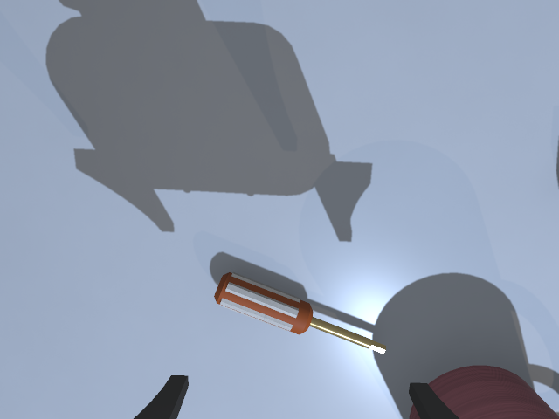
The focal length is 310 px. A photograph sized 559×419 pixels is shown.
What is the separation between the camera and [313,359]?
21.0cm

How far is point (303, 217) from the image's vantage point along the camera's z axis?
0.19 metres

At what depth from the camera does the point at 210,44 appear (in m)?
0.17

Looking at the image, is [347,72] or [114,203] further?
[114,203]

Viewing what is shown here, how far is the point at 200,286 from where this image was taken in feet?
0.66

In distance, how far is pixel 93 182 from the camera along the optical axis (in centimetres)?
18.9

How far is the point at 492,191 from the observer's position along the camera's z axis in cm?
18.1

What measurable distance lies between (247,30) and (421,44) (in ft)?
0.30

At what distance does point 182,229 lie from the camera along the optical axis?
0.633ft

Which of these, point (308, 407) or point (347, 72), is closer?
point (347, 72)

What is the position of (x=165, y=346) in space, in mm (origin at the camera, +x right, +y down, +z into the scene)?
(-77, 92, 212)

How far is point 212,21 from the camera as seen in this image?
16.7 cm

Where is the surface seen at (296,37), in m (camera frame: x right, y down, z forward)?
(0.009, -0.091, 0.167)

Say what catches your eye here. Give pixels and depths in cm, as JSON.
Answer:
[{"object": "screwdriver", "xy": [279, 309], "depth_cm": 18.1}]

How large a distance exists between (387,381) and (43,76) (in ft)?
0.92

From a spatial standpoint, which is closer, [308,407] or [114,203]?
[114,203]

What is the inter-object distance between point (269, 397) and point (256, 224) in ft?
0.41

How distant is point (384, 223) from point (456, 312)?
76mm
